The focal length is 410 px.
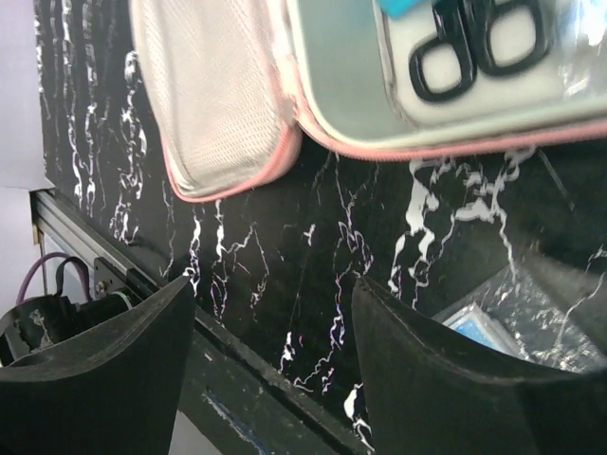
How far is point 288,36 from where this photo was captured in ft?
0.58

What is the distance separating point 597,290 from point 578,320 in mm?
17

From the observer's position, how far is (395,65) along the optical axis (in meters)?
0.22

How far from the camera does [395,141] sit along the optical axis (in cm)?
15.2

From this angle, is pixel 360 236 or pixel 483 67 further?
pixel 360 236

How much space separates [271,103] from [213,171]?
0.304 feet

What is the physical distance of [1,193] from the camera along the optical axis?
0.61m

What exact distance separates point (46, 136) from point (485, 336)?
0.62m

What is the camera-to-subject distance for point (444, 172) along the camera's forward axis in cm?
22.8

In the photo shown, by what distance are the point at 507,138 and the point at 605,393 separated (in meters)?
0.11

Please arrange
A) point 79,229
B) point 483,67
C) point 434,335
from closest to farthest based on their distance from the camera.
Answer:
point 434,335
point 483,67
point 79,229

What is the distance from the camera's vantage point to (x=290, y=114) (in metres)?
0.18

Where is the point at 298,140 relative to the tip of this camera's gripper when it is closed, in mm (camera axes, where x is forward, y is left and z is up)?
(46, -15, 60)

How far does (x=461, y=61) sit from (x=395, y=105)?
0.04 m

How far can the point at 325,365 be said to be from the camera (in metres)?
0.31

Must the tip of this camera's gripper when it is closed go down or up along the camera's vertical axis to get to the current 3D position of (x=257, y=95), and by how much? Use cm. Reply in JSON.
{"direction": "up", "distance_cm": 8.6}

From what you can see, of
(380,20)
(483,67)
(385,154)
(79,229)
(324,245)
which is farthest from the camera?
(79,229)

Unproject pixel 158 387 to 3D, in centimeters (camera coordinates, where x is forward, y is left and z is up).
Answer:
(10.1, 3.7, -4.0)

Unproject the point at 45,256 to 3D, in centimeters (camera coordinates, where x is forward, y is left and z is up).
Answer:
(65.3, 43.0, -4.8)

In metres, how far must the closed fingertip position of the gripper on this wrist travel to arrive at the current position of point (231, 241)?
0.21

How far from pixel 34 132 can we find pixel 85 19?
25.1 cm

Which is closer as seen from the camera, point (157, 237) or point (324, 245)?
point (324, 245)

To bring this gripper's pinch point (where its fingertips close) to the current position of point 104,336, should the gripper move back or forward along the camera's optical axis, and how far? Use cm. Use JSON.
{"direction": "back", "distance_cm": 6.1}

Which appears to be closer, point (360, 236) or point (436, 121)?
point (436, 121)

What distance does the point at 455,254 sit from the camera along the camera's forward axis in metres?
0.23

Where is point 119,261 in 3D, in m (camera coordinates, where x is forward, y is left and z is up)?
(0.501, 0.230, -0.042)

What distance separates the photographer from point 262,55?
186mm
